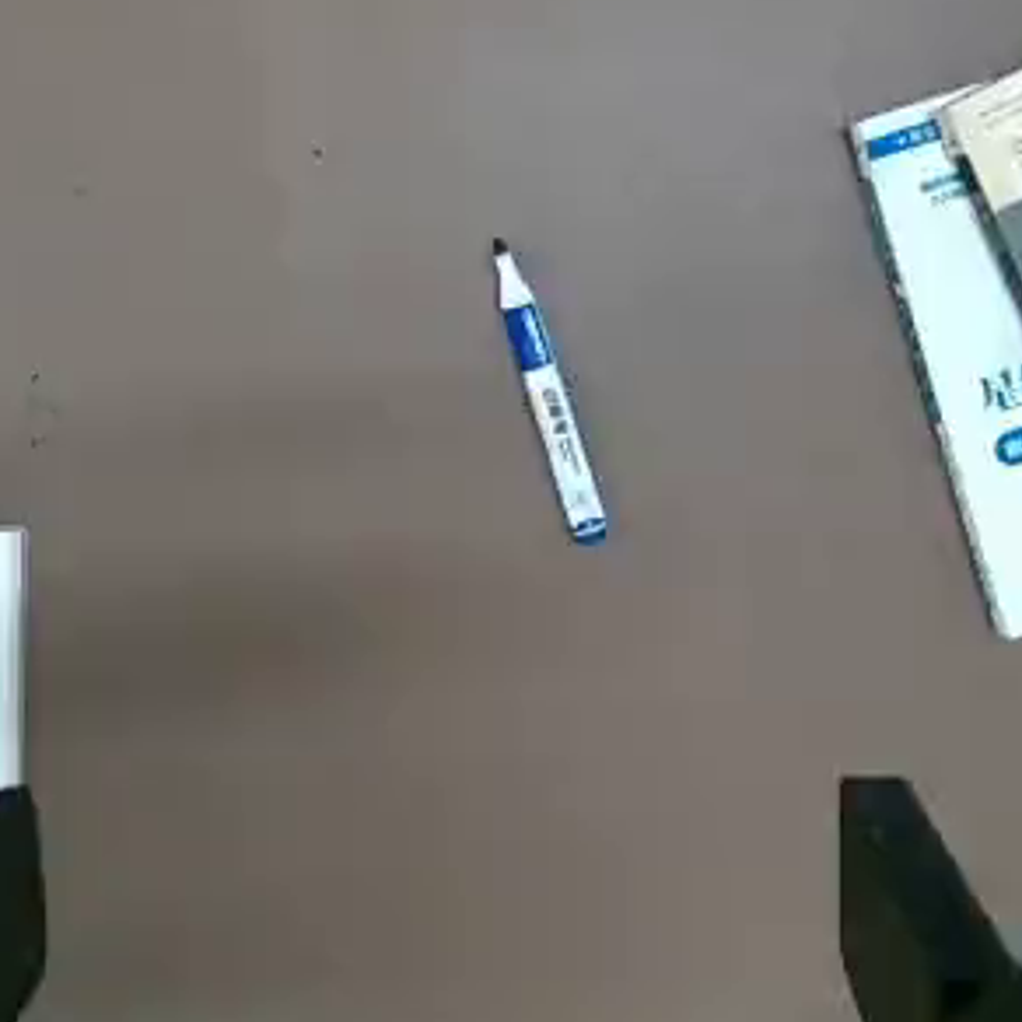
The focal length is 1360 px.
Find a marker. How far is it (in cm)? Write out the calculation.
Pixel: (554, 393)
Opposite edges: (498, 239), (593, 543)
Size in the image = sqrt((593 - 498)^2 + (543 - 239)^2) = 318 px
True size ≈ 13.8 cm
Depth = focal length * true size / size in the image = 1360 * 13.8 / 318 = 59.0 cm
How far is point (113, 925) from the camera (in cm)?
60.0
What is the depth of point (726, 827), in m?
0.606
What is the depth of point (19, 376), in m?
0.586
